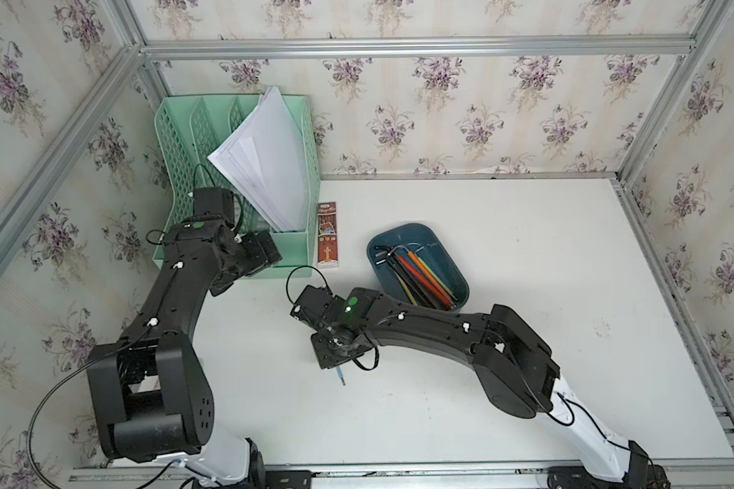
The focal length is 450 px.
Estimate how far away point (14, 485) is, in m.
0.661
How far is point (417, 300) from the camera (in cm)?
97.7
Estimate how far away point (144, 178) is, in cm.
102.1
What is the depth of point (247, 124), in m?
0.931
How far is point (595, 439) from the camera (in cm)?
61.4
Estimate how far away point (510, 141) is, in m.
1.202
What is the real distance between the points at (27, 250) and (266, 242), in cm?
35.9
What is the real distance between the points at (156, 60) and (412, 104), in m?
0.584
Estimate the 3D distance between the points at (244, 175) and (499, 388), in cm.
66.1
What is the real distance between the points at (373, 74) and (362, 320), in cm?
63.3
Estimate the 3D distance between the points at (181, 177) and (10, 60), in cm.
44.8
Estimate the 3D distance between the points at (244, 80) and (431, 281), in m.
0.641
